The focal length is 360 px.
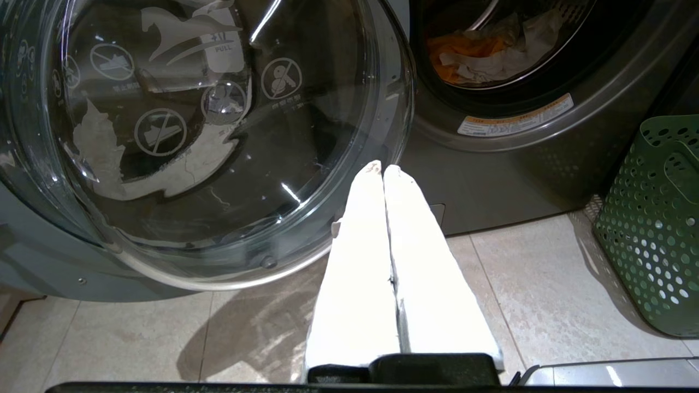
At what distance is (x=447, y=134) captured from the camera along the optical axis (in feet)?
2.317

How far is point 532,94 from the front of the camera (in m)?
0.715

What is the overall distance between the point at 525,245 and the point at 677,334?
0.323 m

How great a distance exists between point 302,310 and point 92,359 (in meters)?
0.476

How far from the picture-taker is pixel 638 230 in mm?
730

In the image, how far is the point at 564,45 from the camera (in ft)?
2.423

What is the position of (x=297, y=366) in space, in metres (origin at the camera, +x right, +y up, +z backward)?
(-0.109, -0.347, -0.746)

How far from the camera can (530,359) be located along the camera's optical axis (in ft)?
2.359

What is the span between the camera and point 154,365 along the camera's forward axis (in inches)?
30.23

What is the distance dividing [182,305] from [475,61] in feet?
3.164

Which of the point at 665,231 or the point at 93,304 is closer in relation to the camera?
the point at 665,231

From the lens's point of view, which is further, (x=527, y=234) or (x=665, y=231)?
(x=527, y=234)

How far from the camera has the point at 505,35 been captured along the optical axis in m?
0.933

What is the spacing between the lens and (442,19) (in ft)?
3.443

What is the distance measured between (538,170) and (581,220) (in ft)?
0.847

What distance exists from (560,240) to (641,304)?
0.211m

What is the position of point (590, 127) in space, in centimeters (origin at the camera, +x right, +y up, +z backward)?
(50.6, 15.5, -74.2)

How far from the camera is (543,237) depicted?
91.2cm

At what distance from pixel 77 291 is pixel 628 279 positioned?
0.984 m

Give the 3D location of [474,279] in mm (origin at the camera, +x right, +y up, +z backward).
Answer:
(299, -186, -849)
